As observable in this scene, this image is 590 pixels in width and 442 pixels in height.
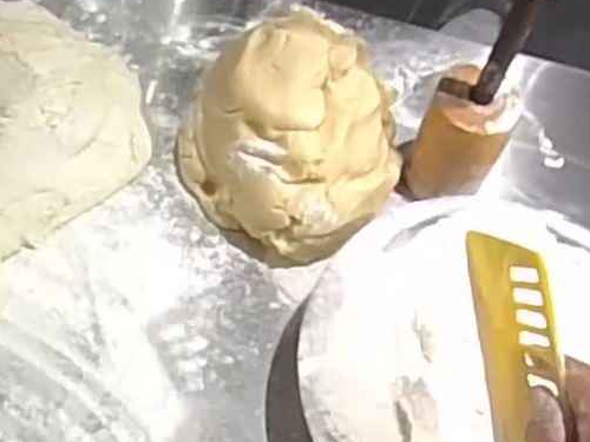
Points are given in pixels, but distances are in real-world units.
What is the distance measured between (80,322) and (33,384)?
60 mm

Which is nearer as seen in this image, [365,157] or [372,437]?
[372,437]

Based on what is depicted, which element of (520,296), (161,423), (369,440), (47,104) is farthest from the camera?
(47,104)

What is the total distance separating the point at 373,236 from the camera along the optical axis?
62.9 cm

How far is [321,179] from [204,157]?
0.113 metres

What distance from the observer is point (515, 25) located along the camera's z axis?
1.930 ft

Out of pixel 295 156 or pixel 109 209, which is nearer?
pixel 295 156

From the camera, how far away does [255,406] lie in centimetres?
63.3

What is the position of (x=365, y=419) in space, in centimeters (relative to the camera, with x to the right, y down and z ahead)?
(4.7, 13.5, 56.6)

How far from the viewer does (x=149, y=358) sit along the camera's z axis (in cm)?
64.2

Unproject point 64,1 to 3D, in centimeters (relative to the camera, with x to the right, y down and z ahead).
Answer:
(-23.2, -22.0, 81.8)

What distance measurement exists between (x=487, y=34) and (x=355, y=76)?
1408 millimetres

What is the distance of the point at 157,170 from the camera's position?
72.9 centimetres

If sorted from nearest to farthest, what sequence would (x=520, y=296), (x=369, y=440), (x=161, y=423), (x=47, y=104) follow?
(x=520, y=296) < (x=369, y=440) < (x=161, y=423) < (x=47, y=104)

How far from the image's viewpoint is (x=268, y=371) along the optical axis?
64.8 cm

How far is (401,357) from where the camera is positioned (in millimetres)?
621

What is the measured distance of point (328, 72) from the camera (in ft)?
2.115

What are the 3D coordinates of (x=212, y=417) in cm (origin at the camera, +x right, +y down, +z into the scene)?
(-6.2, 14.9, 62.5)

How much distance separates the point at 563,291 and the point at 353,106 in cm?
21.5

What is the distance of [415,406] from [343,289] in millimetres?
97

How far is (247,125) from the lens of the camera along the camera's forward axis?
640 millimetres

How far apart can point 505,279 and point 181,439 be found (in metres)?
0.278

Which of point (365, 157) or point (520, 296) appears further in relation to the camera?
point (365, 157)
